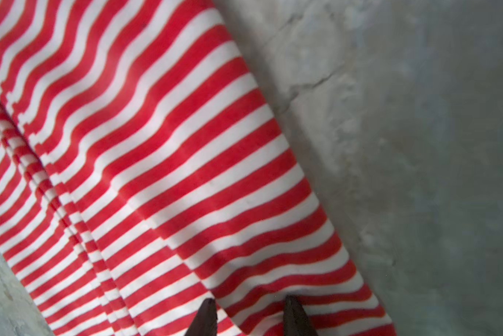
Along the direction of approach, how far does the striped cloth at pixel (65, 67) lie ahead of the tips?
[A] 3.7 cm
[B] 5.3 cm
A
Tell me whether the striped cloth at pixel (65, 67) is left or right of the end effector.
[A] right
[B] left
B
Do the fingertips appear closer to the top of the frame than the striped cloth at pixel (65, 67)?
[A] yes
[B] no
B
